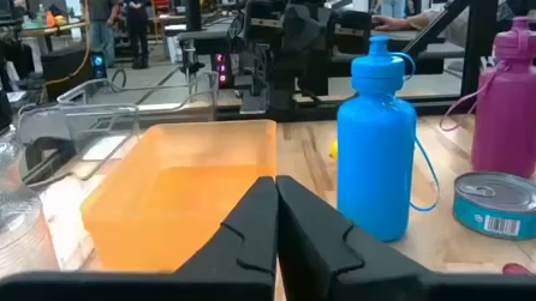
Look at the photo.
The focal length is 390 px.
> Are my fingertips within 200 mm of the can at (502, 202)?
No
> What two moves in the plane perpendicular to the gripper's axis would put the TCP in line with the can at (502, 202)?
Right 250 mm and down 150 mm
